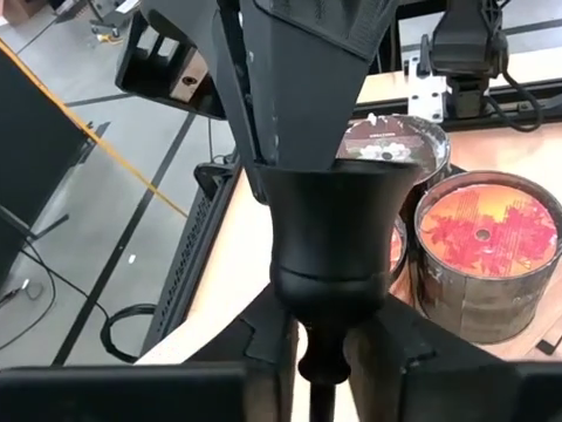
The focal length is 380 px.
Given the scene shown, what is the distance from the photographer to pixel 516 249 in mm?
204

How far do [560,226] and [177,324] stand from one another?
0.433 m

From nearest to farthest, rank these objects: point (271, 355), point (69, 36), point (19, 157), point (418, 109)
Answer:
point (271, 355), point (418, 109), point (19, 157), point (69, 36)

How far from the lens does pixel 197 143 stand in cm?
234.2

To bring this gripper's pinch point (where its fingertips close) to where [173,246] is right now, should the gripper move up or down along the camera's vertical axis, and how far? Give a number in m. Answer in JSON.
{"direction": "down", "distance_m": 0.152}

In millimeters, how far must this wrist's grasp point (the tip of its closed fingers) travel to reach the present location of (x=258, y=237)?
455

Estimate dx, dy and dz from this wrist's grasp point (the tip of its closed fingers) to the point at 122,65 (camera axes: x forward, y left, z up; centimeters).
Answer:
(5.1, 7.6, 8.2)

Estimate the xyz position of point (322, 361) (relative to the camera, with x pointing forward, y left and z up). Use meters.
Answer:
(0.084, -0.009, -0.033)

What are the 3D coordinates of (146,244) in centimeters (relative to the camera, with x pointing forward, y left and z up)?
(189.4, 67.6, -16.8)

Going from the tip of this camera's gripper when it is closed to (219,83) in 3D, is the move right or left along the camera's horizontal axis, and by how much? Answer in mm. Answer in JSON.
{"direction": "left", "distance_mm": 24}

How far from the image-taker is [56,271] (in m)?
1.984

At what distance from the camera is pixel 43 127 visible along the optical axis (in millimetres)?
2466

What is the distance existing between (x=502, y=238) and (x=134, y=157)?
8.356ft

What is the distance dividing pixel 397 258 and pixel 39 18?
571.8 cm

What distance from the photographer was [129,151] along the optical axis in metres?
2.545

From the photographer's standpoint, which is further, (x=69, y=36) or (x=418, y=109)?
(x=69, y=36)

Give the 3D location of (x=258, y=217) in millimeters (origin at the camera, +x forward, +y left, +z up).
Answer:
(589, 36, -10)

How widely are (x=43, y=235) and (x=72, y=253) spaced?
35.9 centimetres

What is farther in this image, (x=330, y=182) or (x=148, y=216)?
(x=148, y=216)

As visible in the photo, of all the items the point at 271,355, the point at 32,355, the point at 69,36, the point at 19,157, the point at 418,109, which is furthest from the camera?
the point at 69,36

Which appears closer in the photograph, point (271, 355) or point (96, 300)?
point (271, 355)

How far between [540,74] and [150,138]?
236.9 cm

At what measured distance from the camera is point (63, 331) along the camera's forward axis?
66.88 inches

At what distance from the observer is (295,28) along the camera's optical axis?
3.03 inches

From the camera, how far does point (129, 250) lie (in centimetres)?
191.0

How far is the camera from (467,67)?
19.47 inches

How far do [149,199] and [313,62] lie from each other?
7.160ft
